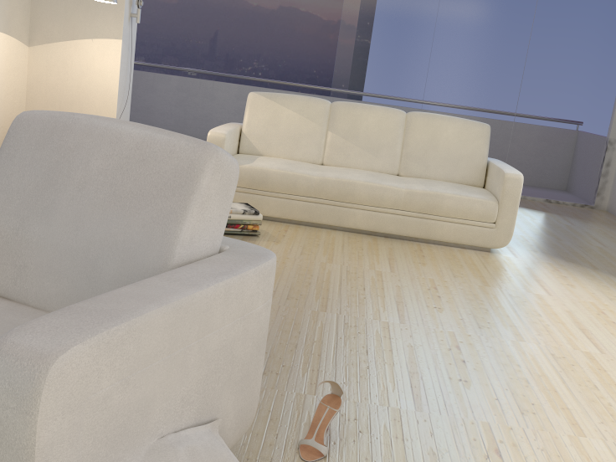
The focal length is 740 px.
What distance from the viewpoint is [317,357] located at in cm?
280

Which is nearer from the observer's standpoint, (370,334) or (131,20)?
(370,334)

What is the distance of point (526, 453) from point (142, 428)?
1.33 meters

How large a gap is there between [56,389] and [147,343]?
238mm

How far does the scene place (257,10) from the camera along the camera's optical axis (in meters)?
13.3

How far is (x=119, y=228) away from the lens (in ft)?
5.72

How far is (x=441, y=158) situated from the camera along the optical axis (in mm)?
5538

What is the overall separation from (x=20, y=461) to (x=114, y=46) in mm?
4815

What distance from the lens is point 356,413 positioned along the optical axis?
2.37m

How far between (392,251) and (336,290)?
112 centimetres

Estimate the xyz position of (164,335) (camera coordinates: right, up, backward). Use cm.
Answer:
(-28, -20, -142)

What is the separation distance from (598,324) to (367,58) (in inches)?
192

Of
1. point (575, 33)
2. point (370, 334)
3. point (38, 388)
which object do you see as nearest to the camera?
point (38, 388)

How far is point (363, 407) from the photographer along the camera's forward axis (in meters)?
2.43

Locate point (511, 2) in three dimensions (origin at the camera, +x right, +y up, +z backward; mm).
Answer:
(2120, 2373, -7764)

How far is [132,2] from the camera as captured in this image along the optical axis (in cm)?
564

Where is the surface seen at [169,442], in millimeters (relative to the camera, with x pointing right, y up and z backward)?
(-277, -423, -1481)

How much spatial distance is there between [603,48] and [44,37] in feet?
18.2

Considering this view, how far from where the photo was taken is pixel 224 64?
43.4ft

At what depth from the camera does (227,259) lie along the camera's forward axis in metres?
1.77

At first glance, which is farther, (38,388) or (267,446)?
(267,446)

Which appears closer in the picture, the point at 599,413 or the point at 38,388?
the point at 38,388

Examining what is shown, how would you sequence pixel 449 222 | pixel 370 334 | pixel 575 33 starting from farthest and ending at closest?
pixel 575 33, pixel 449 222, pixel 370 334
